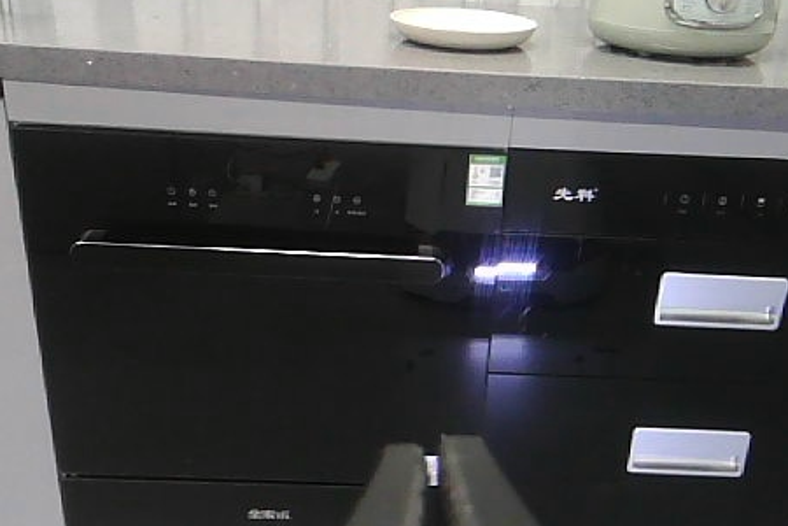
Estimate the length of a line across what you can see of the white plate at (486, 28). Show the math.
Real span ≈ 18.4 cm
Endpoints: (398, 28), (536, 28)
Span in the image = 536 - 398 = 138 px
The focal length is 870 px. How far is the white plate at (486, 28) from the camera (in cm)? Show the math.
Depth = focal length × real span / span in the image = 870 × 18.4 / 138 = 116.0 cm
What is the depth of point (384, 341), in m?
1.146
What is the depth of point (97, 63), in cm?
97.4
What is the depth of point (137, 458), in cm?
120.2
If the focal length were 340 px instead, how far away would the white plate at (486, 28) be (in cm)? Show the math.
Depth = focal length × real span / span in the image = 340 × 18.4 / 138 = 45.3 cm
